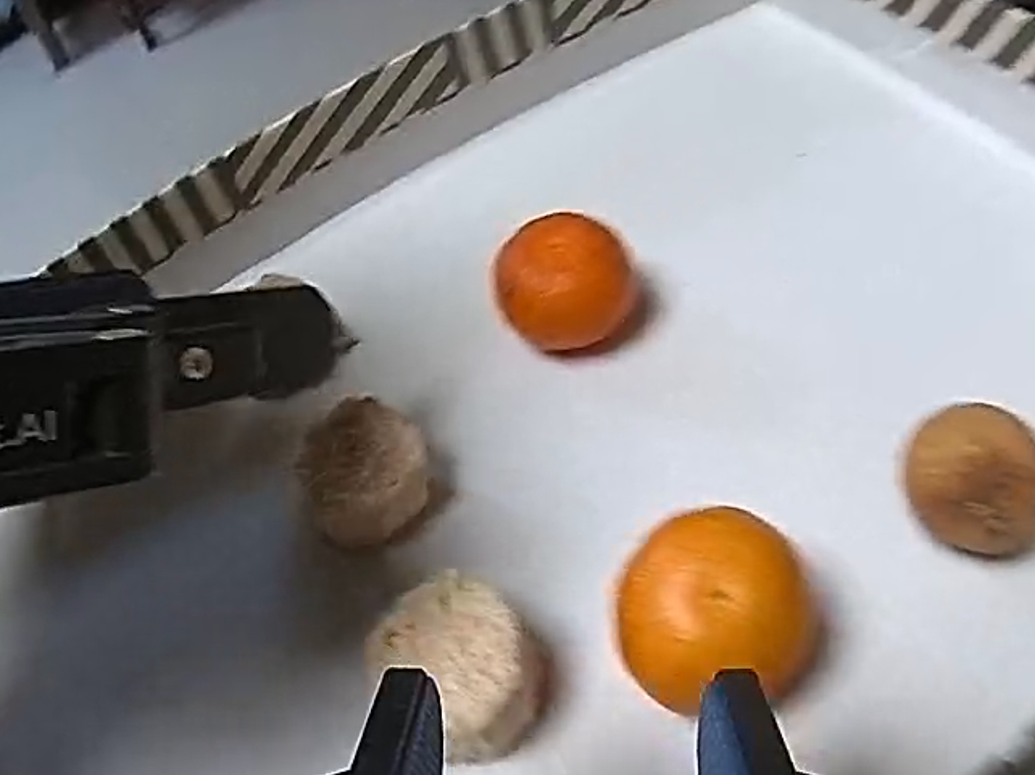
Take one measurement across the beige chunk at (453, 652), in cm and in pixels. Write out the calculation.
Physical span ≈ 3.2 cm
Edges: (402, 598), (526, 730)
Apparent span = √((526 - 402)² + (730 - 598)²) = 181 px
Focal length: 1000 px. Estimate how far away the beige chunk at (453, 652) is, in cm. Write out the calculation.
Depth = focal length · physical span / apparent span = 1000 · 3.2 / 181 = 17.7 cm
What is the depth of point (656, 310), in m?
0.227
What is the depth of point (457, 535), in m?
0.202
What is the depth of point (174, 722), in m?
0.189
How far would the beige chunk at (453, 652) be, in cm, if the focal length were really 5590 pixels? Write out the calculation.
Depth = focal length · physical span / apparent span = 5590 · 3.2 / 181 = 98.8 cm
